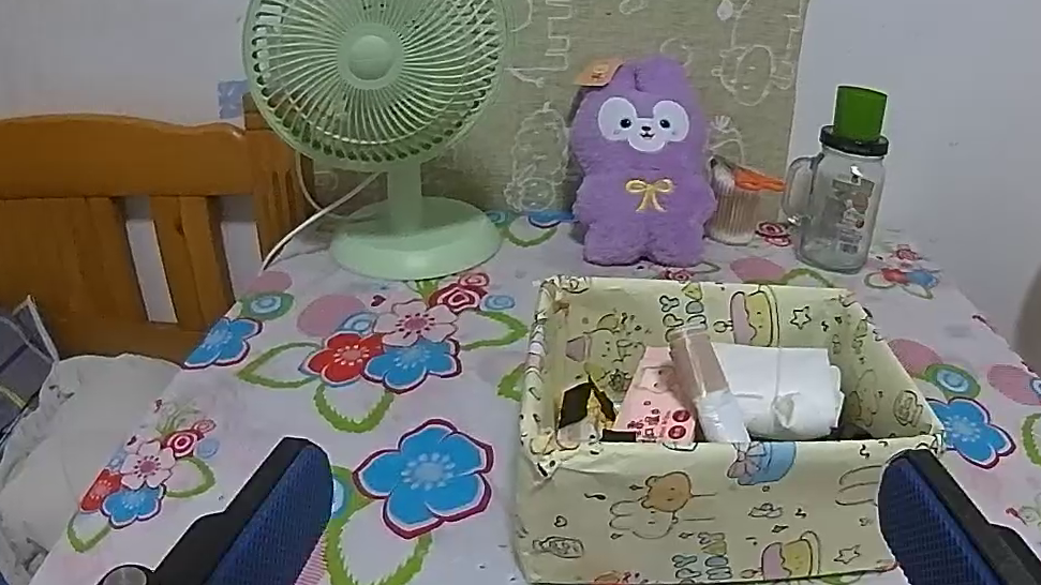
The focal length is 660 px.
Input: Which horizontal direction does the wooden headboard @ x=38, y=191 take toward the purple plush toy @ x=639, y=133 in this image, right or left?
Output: right
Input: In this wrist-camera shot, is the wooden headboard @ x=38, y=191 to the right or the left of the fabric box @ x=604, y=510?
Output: left
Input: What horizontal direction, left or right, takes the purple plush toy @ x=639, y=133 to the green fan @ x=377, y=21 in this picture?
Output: left
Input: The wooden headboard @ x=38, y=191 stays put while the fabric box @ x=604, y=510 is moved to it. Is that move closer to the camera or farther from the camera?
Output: farther
